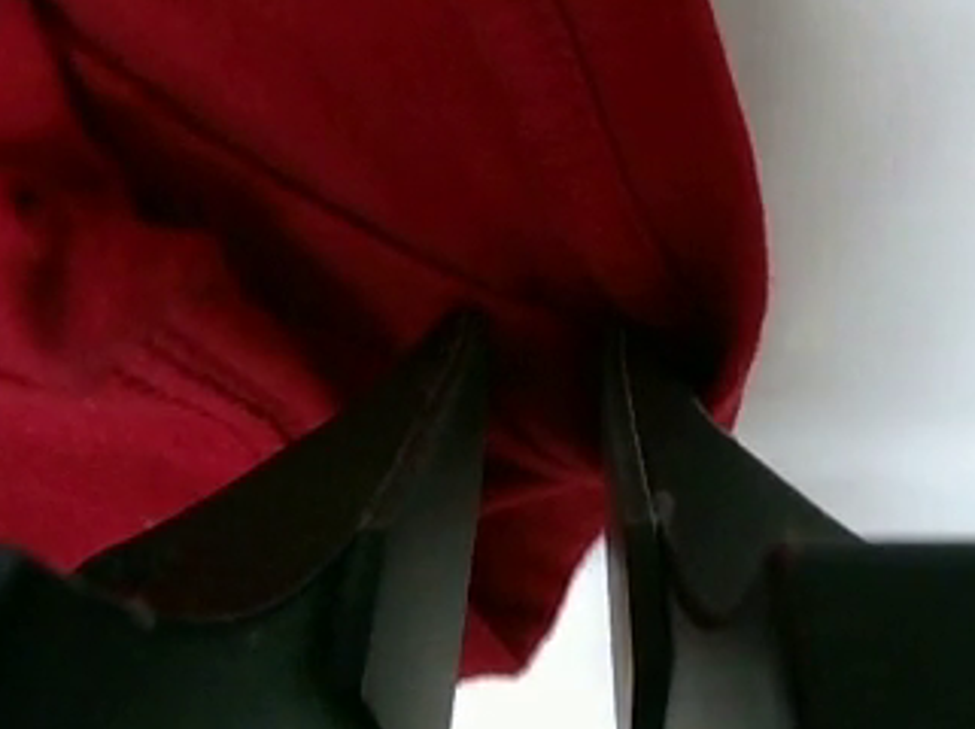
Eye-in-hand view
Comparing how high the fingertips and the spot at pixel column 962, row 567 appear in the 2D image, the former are higher.
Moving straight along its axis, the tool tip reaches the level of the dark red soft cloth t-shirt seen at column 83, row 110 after 7 mm.
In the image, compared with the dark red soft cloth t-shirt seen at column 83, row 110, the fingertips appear lower.
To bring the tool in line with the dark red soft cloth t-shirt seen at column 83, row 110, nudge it left.
